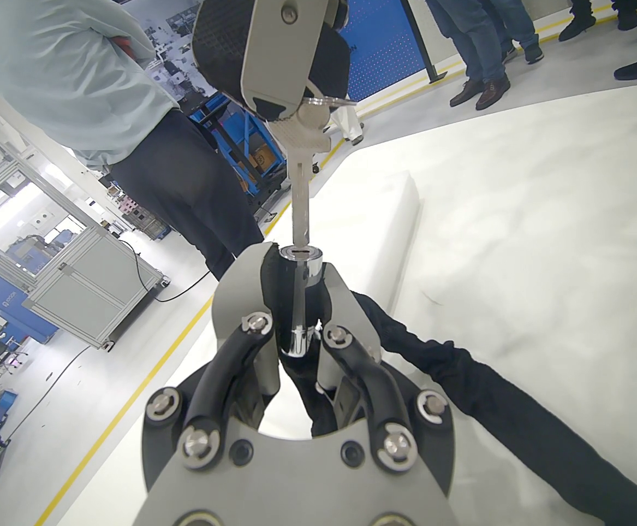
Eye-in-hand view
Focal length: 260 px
> Quick sanity check: point (79, 149) more than 0.4 meters out from the camera?
yes
> Quick one: depth of point (131, 149)?
Somewhere near 0.685 meters.
> Depth of point (263, 78) from the viewer?
0.086 meters from the camera.
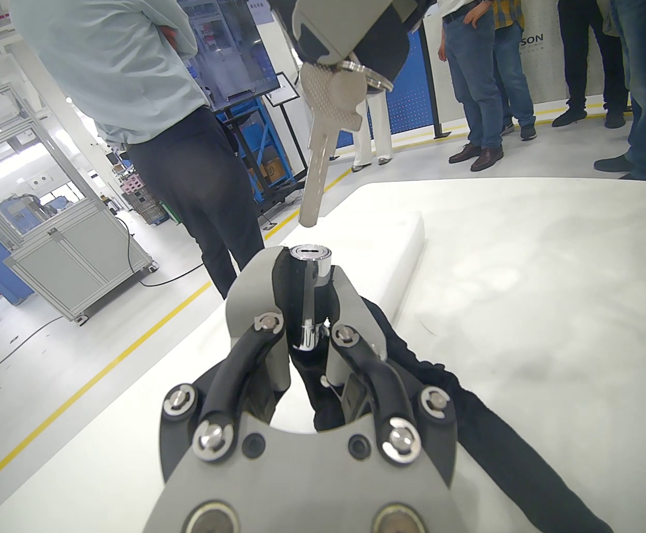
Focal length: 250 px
> Quick sanity check: point (257, 376) more than 0.1 meters out from the camera?
no
> Quick one: depth of point (130, 251)?
Somewhere near 2.484 meters.
> Depth of point (68, 253) from the viewer?
2.081 meters from the camera.
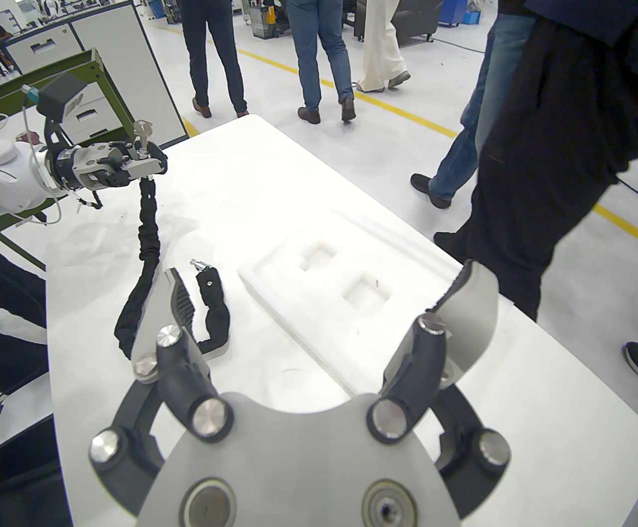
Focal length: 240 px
> Quick sanity check: point (351, 50) more than 4 meters out from the camera?
no
> Quick one: depth of point (128, 44)?
Somewhere near 1.392 meters.
> Depth of point (137, 366) from the viewer?
0.079 meters from the camera.
